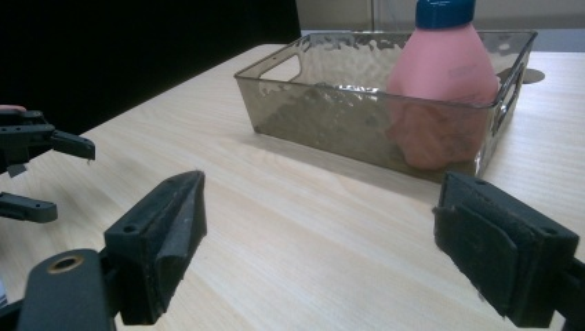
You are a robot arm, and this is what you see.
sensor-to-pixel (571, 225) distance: 20.0 cm
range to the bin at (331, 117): 28.0 cm
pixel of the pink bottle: (444, 83)
